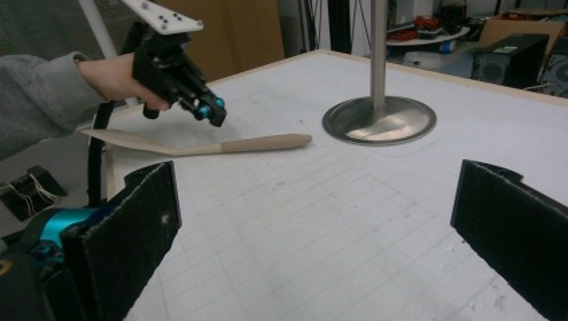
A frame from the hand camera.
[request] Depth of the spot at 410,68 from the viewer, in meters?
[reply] 0.540
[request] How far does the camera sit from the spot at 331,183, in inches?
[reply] 11.6
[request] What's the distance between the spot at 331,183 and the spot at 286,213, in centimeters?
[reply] 5.8
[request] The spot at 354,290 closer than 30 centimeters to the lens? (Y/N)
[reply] Y.
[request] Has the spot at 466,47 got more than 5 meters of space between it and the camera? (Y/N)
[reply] N.
